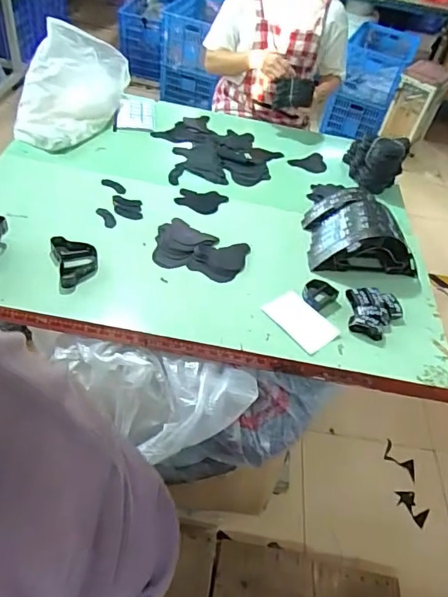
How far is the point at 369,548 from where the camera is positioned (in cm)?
147.3

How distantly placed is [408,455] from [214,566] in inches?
32.71

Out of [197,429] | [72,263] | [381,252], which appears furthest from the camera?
[381,252]

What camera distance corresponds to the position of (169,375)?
3.093 feet

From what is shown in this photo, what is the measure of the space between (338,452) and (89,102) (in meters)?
1.403

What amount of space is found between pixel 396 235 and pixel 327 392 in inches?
16.20

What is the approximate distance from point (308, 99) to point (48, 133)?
781mm

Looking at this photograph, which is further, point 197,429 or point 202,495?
point 202,495

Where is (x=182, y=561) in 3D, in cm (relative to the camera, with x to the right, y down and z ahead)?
(-10.7, 67.6, 120.3)

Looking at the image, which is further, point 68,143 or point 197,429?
point 68,143

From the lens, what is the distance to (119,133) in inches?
54.49

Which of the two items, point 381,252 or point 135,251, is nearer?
point 135,251

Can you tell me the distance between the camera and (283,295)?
3.524ft

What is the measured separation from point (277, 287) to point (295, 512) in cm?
79.0

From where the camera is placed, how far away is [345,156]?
1.517 m

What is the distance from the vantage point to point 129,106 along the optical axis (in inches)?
56.52

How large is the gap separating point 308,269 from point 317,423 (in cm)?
75.7

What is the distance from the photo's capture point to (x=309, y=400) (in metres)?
1.041

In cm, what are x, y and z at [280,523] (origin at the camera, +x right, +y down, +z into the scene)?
(17.3, 69.1, 143.9)

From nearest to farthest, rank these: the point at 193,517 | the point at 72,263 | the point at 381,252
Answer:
the point at 72,263
the point at 381,252
the point at 193,517

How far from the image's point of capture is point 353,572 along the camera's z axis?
4.292 feet

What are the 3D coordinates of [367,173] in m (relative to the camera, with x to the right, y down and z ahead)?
(0.429, -0.372, 1.396)

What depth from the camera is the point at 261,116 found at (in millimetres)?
1646
